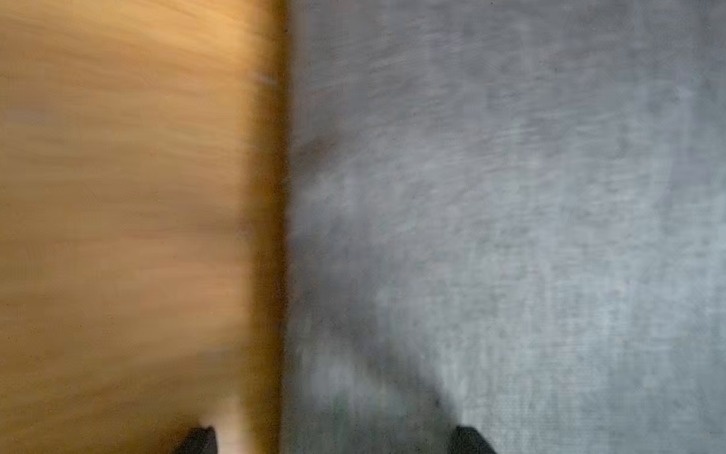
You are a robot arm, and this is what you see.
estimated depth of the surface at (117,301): 0.078 meters
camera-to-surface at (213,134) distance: 0.093 meters
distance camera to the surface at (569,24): 0.088 meters
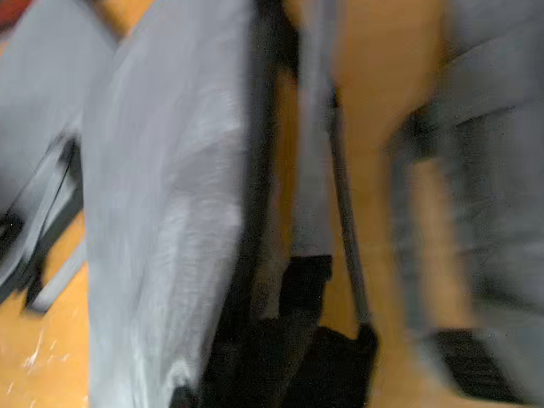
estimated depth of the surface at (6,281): 0.360 meters
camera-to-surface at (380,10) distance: 0.312 meters
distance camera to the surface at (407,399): 0.254 meters
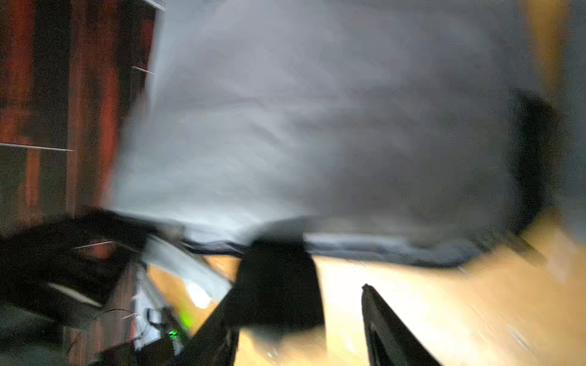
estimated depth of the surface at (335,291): 0.203 meters
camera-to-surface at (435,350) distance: 0.153 meters
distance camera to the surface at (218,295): 0.217 meters
